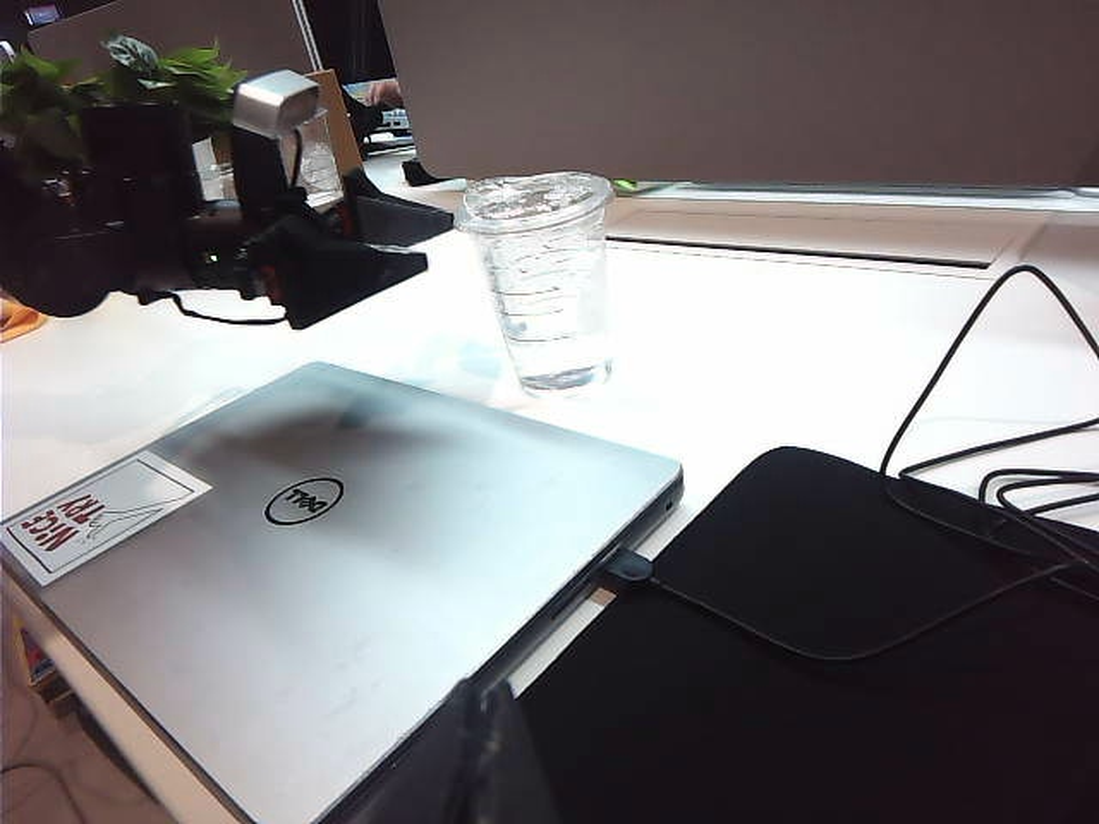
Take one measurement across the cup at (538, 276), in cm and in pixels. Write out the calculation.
Actual span ≈ 13.4 cm
Endpoints: (531, 176), (548, 394)
Apparent span = √((548 - 531)² + (394 - 176)²) = 219 px
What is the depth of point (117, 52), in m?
0.890
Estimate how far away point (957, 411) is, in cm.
40.5
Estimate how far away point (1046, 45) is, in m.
0.565
